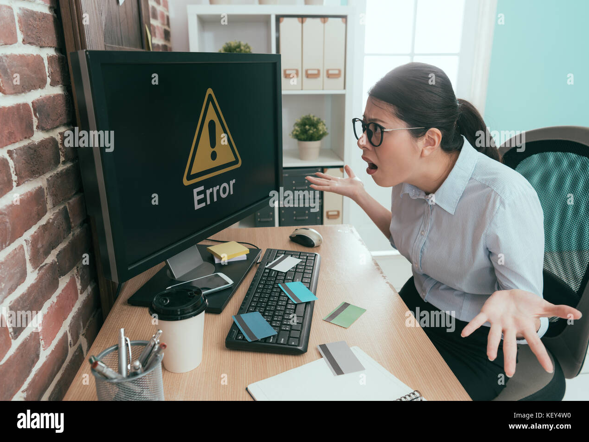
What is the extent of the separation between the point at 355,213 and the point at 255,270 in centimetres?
197

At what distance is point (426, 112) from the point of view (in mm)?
1079

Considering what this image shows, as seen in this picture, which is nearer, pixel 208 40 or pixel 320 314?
pixel 320 314

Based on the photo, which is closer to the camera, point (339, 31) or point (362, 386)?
point (362, 386)

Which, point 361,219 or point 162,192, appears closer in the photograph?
point 162,192

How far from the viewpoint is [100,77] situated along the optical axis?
71cm

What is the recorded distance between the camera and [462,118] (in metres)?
1.21

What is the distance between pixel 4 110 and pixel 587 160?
120 centimetres

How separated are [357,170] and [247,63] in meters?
1.87

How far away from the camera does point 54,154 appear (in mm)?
799

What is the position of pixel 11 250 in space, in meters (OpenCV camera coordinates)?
(-0.44, 0.05, 0.65)

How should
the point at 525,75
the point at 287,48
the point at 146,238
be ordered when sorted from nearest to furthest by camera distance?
the point at 146,238, the point at 287,48, the point at 525,75

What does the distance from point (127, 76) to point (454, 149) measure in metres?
0.84

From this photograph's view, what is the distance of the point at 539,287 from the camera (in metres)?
0.96

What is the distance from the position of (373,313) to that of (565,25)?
9.03ft

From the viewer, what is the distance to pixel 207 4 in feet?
7.20

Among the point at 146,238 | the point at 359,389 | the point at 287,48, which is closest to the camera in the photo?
the point at 359,389

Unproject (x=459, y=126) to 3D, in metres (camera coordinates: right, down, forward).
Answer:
(0.48, -0.27, 1.22)

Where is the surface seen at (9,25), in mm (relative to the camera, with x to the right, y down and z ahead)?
(-454, -312, 667)

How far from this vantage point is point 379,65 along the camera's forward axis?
110 inches

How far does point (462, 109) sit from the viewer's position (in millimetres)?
1205

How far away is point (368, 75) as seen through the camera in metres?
2.80

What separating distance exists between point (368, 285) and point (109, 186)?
0.65 meters
